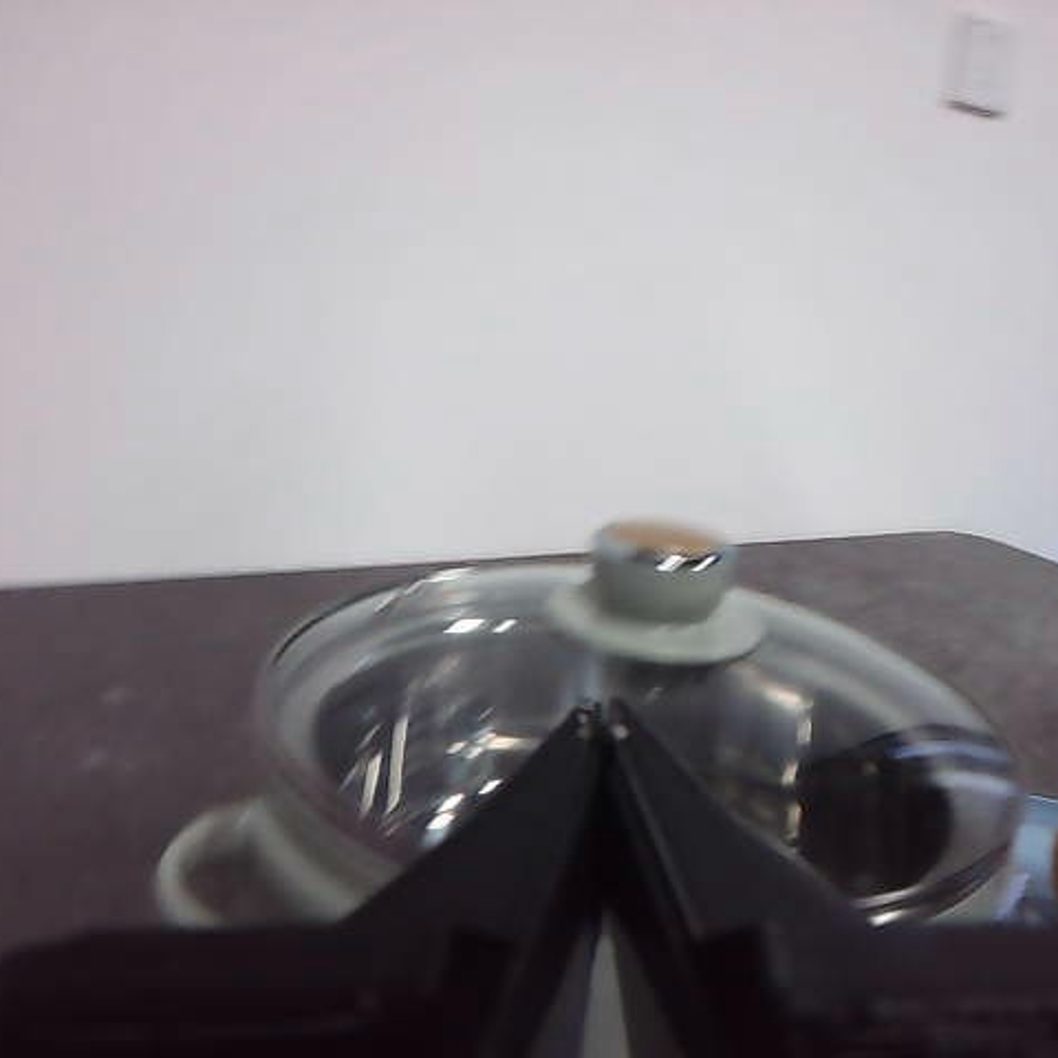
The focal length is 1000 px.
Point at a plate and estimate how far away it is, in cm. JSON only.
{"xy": [1048, 904], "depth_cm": 47.7}
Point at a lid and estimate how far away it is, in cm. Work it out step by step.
Pixel: (404, 704)
Edges: (264, 674), (999, 743)
Span in the image = √((999 - 264)² + (743 - 674)²) = 738 px
True span ≈ 24.6 cm
Depth = focal length · true span / span in the image = 1000 · 24.6 / 738 = 33.3 cm
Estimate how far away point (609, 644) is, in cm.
29.9
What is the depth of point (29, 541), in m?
0.721
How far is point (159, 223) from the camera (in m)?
0.705
